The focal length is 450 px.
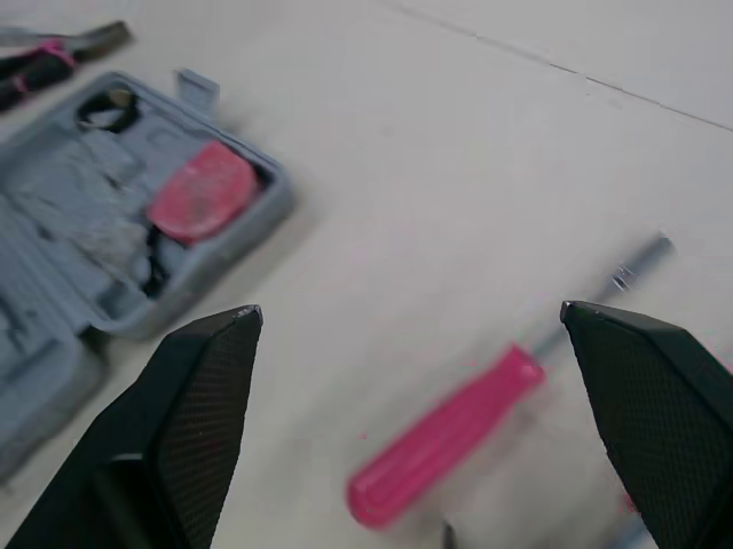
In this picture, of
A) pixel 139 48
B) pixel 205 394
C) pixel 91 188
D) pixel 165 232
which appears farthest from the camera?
pixel 139 48

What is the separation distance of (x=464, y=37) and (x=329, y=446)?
28.5 centimetres

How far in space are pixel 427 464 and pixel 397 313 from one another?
0.07 m

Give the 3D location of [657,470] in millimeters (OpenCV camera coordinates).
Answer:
(45, 31, 70)

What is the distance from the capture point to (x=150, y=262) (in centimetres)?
23.6

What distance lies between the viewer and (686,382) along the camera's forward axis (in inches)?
2.52

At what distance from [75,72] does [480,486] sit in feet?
1.44

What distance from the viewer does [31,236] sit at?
0.26 meters

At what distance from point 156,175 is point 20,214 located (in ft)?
0.29

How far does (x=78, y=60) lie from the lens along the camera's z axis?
38.0 centimetres

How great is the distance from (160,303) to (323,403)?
3.66 inches

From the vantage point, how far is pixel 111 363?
0.21 metres

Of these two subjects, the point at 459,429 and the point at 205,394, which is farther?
the point at 459,429

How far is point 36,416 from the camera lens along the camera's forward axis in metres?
0.19

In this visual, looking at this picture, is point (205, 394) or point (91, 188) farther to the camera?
point (91, 188)

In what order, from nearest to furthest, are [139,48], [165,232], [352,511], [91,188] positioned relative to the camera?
[352,511]
[165,232]
[91,188]
[139,48]

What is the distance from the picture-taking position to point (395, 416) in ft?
0.59

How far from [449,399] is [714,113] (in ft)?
0.72

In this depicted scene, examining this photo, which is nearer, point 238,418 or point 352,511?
point 238,418

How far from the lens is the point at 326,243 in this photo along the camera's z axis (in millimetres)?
234

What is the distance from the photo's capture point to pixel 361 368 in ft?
0.64

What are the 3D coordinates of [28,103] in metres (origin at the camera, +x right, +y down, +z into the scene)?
(-0.278, -0.140, 0.365)

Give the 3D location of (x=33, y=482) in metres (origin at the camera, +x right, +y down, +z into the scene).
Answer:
(-0.141, 0.087, 0.187)
